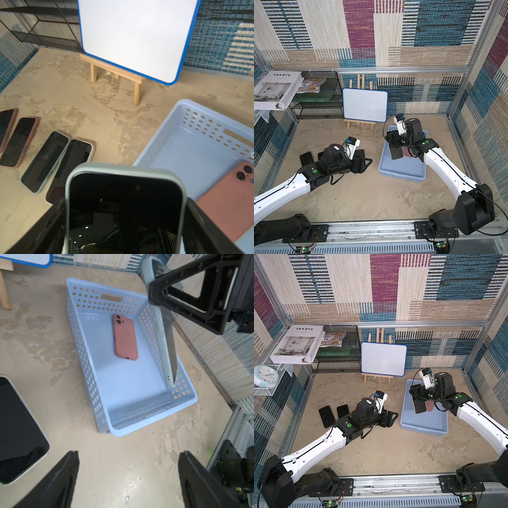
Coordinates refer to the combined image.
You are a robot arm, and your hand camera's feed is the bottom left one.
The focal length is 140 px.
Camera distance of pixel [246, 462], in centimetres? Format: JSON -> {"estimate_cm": 34.3}
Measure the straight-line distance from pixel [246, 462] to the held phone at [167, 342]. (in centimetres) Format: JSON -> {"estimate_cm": 38.1}
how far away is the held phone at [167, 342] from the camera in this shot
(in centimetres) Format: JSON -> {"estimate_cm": 16.0}
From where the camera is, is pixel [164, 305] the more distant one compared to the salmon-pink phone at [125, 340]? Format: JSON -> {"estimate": false}
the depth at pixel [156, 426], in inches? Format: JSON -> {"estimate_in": 14.1}
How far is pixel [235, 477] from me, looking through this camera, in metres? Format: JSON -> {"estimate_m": 0.351}
